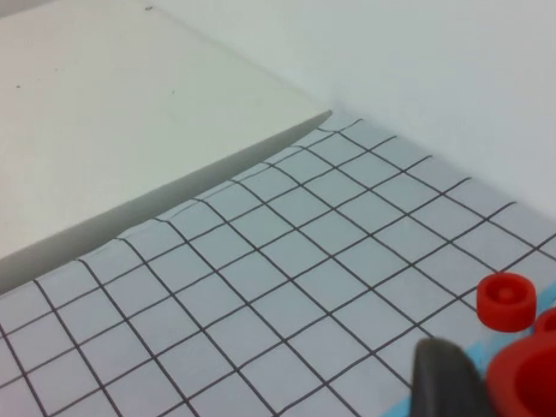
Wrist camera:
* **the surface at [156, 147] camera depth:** 29.3 in
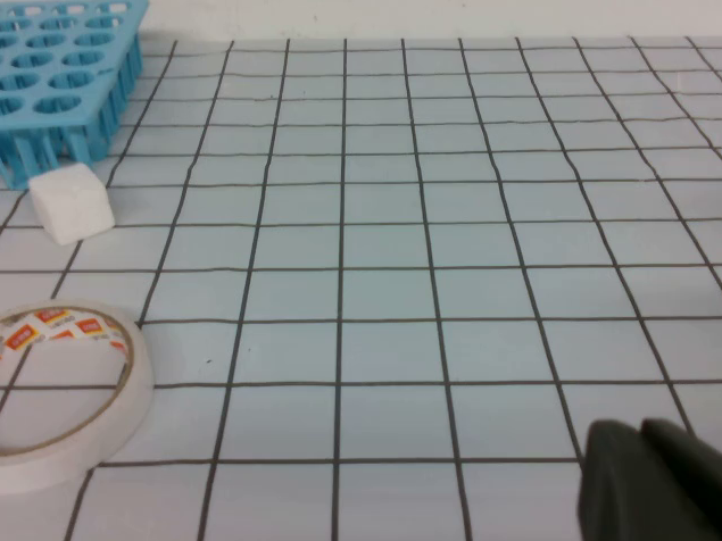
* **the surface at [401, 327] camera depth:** 12.4 in
